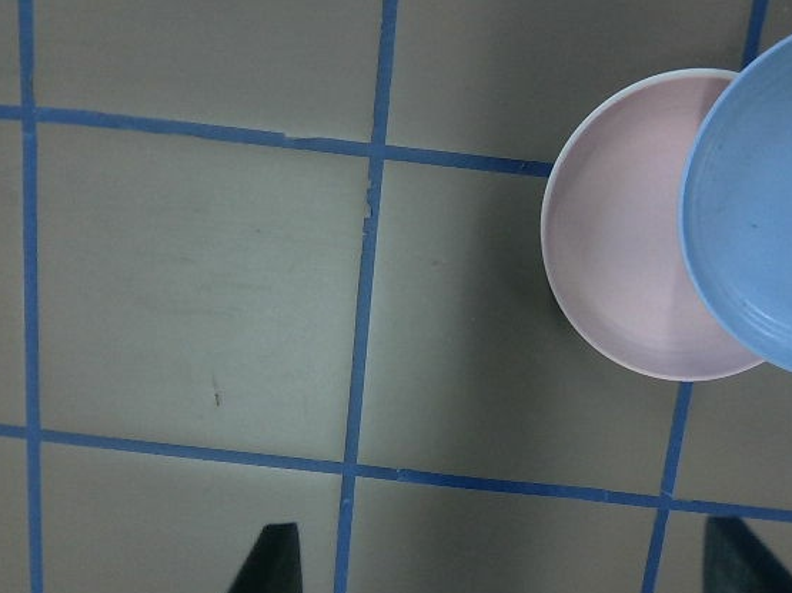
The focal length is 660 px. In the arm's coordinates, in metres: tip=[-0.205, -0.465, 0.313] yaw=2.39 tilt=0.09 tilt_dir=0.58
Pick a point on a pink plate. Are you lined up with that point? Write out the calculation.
Pink plate: pixel (624, 291)
Going straight down, the gripper lands at: (473, 289)
Gap right in the picture ≈ 0.107 m
Gap up in the picture ≈ -0.001 m
Picture right, in the arm's axes = (cos(yaw), sin(yaw)) = (cos(2.39), sin(2.39)) = (-0.731, 0.683)
Picture up, in the arm's axes = (-sin(yaw), cos(yaw)) = (-0.683, -0.731)
Move = gap right · picture right + gap up · picture up = 0.107 · (-0.731, 0.683) + (-0.001) · (-0.683, -0.731) = (-0.078, 0.074) m
Goal = tip + move = (-0.205, -0.465) + (-0.078, 0.074) = (-0.283, -0.391) m
Distance to move = √((-0.078)² + 0.074²) = 0.108 m
Lined up (within 0.02 m)? 0.108 ≥ 0.02, so no
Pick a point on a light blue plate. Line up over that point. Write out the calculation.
Light blue plate: pixel (789, 201)
Going straight down, the gripper lands at: (473, 289)
Gap right in the picture ≈ 0.200 m
Gap up in the picture ≈ 0.063 m
Picture right, in the arm's axes = (cos(yaw), sin(yaw)) = (cos(2.39), sin(2.39)) = (-0.731, 0.683)
Picture up, in the arm's axes = (-sin(yaw), cos(yaw)) = (-0.683, -0.731)
Move = gap right · picture right + gap up · picture up = 0.200 · (-0.731, 0.683) + 0.063 · (-0.683, -0.731) = (-0.189, 0.091) m
Goal = tip + move = (-0.205, -0.465) + (-0.189, 0.091) = (-0.394, -0.374) m
Distance to move = √((-0.189)² + 0.091²) = 0.210 m
Already lined up (within 0.02 m)? 0.210 ≥ 0.02, so no
